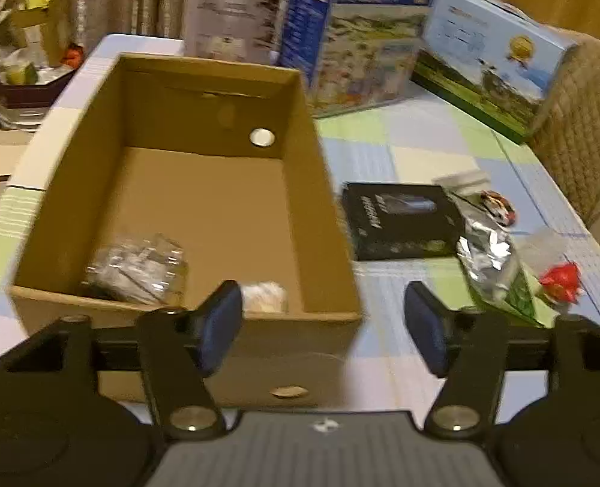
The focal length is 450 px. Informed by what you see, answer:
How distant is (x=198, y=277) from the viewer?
1.375 feet

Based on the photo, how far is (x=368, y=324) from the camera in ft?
1.373

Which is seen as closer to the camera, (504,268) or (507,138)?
(504,268)

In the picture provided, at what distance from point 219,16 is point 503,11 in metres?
0.504

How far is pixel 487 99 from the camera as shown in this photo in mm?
736

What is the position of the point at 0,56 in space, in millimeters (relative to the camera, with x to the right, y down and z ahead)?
(-811, -459, 918)

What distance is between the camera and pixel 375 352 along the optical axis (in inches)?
15.60

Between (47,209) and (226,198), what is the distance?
247 mm

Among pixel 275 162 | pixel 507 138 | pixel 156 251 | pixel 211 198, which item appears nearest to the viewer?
pixel 156 251

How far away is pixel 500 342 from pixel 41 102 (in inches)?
49.08

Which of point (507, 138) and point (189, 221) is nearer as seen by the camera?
point (189, 221)

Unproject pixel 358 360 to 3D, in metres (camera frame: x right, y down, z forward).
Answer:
(0.051, 0.105, 0.389)

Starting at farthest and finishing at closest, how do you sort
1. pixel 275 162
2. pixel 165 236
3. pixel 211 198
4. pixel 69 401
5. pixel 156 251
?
pixel 275 162 > pixel 211 198 > pixel 165 236 > pixel 156 251 > pixel 69 401

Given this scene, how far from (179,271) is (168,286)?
0.028m

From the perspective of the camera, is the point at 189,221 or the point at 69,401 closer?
the point at 69,401

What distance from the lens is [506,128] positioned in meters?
0.736

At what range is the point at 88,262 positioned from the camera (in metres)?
0.385

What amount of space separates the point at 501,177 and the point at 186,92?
1.583ft

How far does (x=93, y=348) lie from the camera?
87mm

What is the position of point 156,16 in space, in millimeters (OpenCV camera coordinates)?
(-560, -842, 1482)

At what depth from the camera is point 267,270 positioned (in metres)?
0.441

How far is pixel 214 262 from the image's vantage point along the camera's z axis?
43.4 centimetres

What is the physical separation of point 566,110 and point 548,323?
663 millimetres
